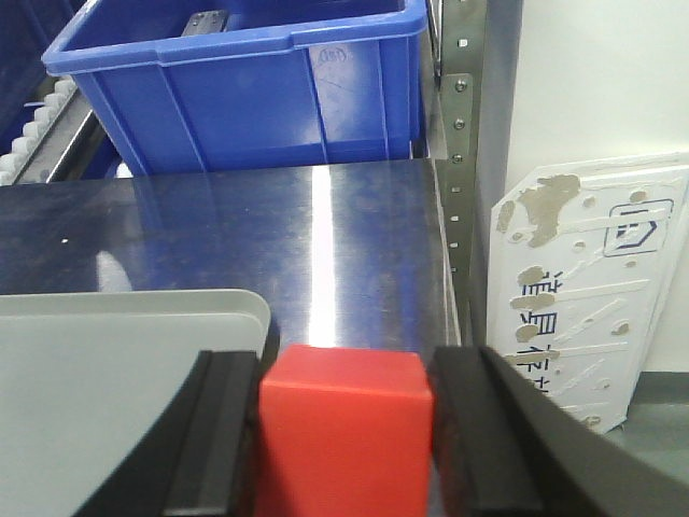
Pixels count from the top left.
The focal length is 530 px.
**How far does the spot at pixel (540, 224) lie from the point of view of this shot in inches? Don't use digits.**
Thirty-three inches.

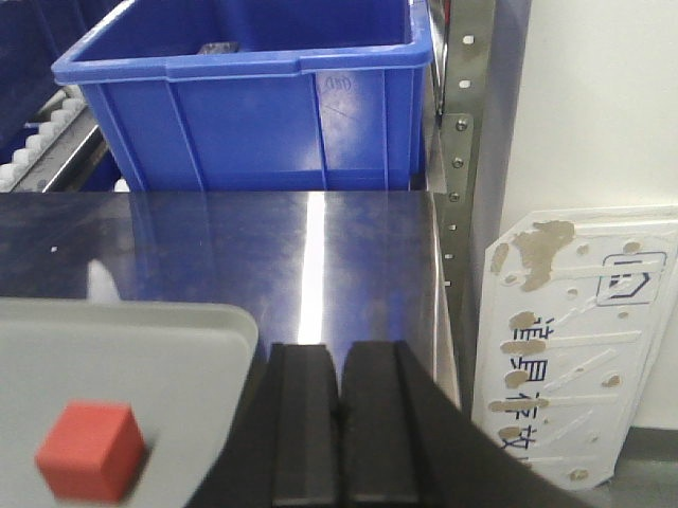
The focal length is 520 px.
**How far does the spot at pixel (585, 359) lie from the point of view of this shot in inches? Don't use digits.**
Thirty-six inches.

